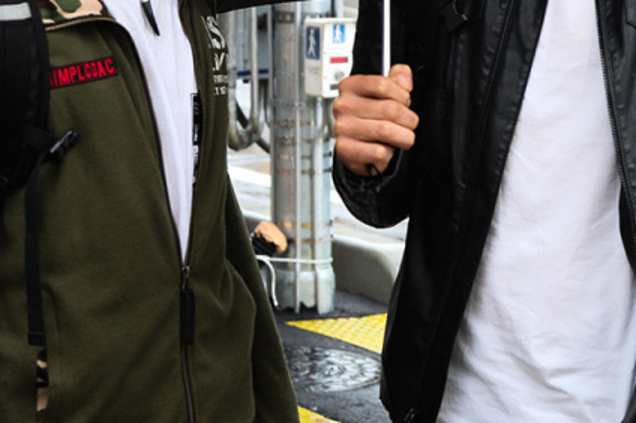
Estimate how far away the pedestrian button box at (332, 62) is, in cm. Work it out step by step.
Edge pixels: (329, 16), (329, 98)
Actual span ≈ 34.2 cm
Apparent span = 98 − 16 = 82 px
Focal length ≈ 1680 px
Depth = focal length × actual span / apparent span = 1680 × 34.2 / 82 = 700.7 cm
